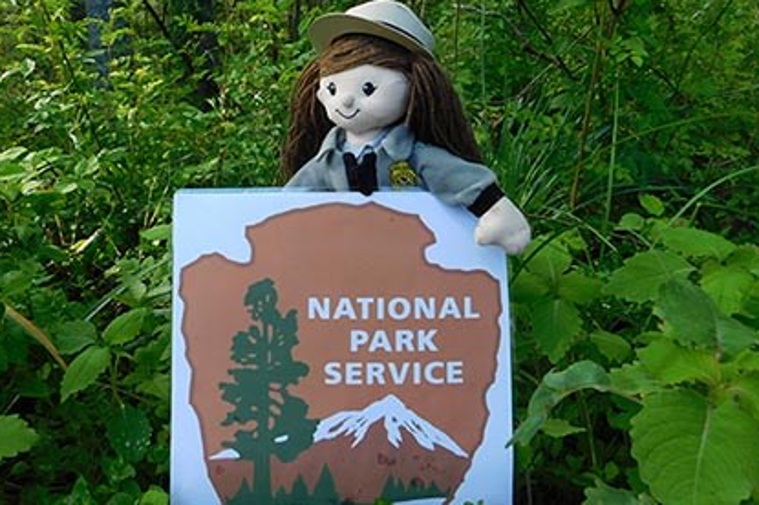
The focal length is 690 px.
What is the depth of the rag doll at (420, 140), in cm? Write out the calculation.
Edge pixels: (281, 154), (530, 227)
Actual size ≈ 19.0 cm
Size in the image = √((530 - 281)² + (227 - 154)²) = 259 px
Depth = focal length · actual size / size in the image = 690 · 19.0 / 259 = 50.6 cm
